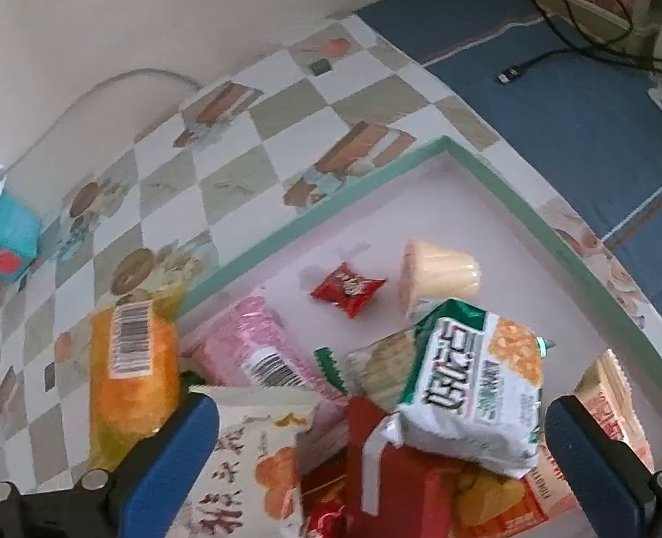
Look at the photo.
**Question:** how much farther is the surface at column 280, row 152 compared to the green-rimmed tray located at column 501, row 189
**Answer:** 10.2 cm

**Question:** If you measured from the camera, would the beige pack located at column 242, row 501 or the orange pack located at column 132, row 386 be closer?
**Answer:** The beige pack

**Question:** What's the distance from my viewpoint to the green-and-white pack located at column 473, row 386?
**Answer:** 12.7 cm

**Question:** Determine the distance from the beige pack located at column 242, row 501 to the pink pack located at column 250, row 353.
**Answer:** 7.3 cm

**Question:** Between the pink pack located at column 250, row 353 and the red box located at column 397, row 501, which is nearer the lens?
**Answer:** The red box

